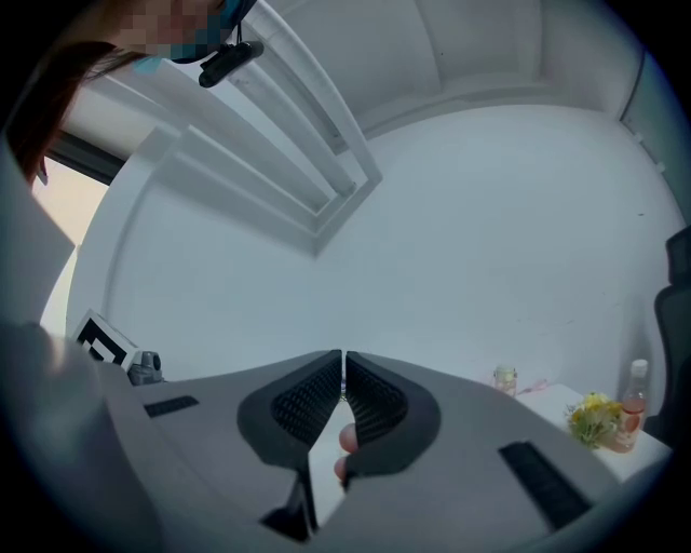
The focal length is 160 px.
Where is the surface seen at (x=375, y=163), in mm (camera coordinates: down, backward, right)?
(-642, -841, 162)

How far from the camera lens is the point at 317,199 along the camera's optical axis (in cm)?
111.9

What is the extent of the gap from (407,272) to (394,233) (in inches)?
8.83

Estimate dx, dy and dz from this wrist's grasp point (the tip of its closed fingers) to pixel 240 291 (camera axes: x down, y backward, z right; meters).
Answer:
(0.018, -0.480, -0.424)

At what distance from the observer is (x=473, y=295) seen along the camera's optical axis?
1.919 ft

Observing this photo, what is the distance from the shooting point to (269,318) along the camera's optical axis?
68.0 cm

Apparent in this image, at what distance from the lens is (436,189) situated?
765 millimetres

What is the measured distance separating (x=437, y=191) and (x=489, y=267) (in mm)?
472

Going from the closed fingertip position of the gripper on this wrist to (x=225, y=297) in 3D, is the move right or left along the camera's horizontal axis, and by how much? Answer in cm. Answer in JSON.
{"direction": "left", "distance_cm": 45.1}

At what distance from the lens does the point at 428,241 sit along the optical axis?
2.414 feet

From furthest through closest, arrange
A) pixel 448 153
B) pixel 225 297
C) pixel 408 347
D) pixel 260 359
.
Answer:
pixel 448 153 > pixel 408 347 > pixel 260 359 > pixel 225 297

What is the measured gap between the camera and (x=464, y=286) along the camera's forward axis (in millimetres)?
611

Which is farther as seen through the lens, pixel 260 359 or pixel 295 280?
pixel 295 280

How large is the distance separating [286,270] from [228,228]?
0.354 metres

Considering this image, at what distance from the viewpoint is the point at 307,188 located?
1.010 metres

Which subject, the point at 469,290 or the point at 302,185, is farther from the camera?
the point at 302,185

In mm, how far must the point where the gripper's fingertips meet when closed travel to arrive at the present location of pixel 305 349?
829

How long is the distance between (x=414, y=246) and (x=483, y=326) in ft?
1.559

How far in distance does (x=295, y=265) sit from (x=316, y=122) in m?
1.765

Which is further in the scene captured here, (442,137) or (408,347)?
(442,137)

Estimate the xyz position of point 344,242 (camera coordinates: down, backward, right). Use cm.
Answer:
(-18.9, -97.9, -1.4)

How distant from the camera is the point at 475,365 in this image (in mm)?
512

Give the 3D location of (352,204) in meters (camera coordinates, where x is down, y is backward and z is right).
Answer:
(-0.452, -1.023, 0.034)

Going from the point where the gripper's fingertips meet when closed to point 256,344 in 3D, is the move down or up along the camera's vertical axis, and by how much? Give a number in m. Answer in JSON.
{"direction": "down", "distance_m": 0.239}

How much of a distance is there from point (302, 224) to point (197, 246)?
668mm

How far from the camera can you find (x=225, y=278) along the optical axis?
0.540 meters

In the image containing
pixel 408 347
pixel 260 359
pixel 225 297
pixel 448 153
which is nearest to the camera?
pixel 225 297
